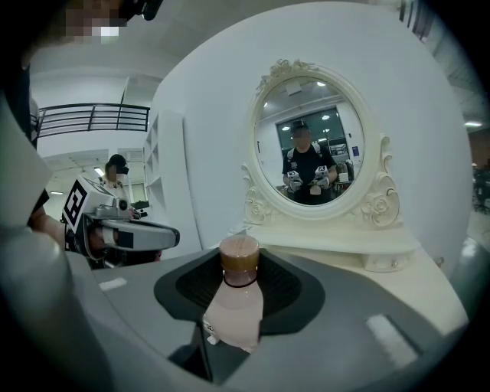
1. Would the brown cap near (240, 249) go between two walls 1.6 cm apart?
no
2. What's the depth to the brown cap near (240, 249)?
85 mm
